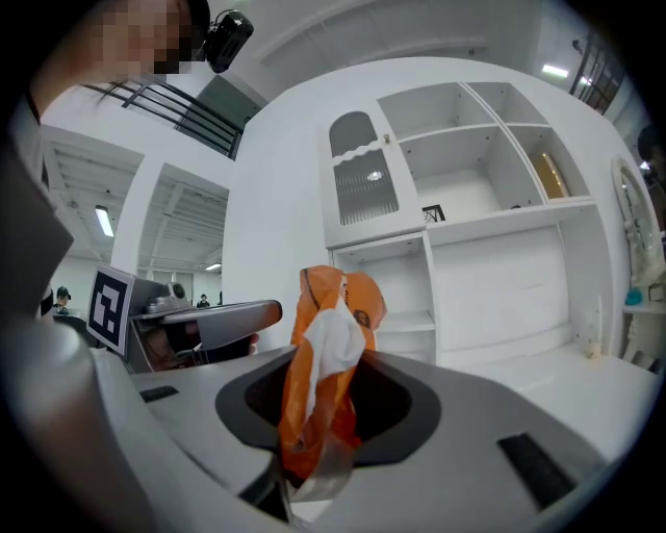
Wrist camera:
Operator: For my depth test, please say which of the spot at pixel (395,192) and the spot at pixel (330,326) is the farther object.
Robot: the spot at pixel (395,192)
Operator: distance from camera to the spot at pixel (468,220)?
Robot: 13.0 inches
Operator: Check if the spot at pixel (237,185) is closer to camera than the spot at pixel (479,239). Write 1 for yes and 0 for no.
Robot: 0
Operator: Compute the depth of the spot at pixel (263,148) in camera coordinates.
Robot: 49.9 inches
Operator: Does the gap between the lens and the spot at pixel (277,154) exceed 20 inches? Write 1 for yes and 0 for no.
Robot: 1
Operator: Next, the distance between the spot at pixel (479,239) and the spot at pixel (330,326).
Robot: 27.3 inches
